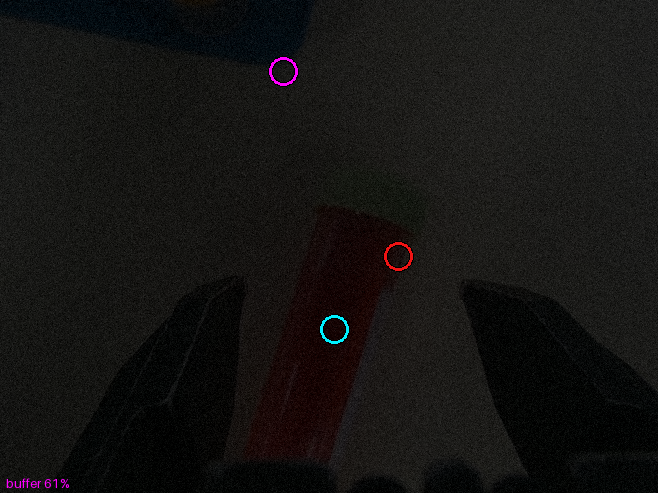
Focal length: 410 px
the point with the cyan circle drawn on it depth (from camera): 12.2 cm
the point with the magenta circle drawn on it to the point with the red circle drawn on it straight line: 8.5 cm
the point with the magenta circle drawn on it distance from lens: 15.4 cm
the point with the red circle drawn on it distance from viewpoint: 12.8 cm
